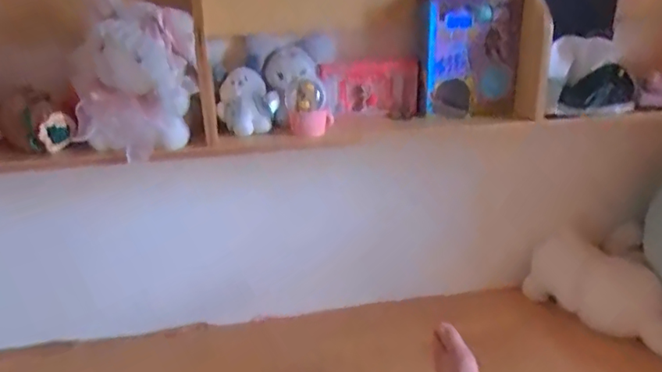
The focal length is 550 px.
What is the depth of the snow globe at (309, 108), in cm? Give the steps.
Opposite edges: (309, 79), (309, 137)
Actual size ≈ 8.7 cm
Size in pixels = 137 − 79 = 58 px
Depth = focal length × actual size ÷ size in pixels = 550 × 8.7 ÷ 58 = 82.5 cm
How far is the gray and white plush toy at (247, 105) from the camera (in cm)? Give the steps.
Opposite edges: (246, 66), (246, 136)
Actual size ≈ 10.6 cm
Size in pixels = 136 − 66 = 70 px
Depth = focal length × actual size ÷ size in pixels = 550 × 10.6 ÷ 70 = 83.3 cm
